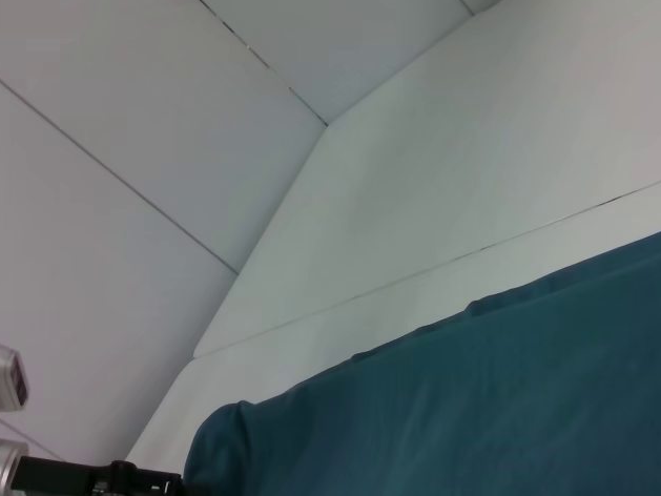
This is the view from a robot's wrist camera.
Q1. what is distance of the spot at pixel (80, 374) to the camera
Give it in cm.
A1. 96 centimeters.

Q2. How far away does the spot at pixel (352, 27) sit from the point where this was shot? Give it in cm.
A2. 112 centimeters.

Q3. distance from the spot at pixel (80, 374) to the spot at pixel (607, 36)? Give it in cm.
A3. 82 centimeters.

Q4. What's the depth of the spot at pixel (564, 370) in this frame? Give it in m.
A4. 0.36 meters.

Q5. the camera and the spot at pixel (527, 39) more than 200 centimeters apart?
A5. No.

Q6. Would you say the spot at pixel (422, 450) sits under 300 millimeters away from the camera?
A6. No.

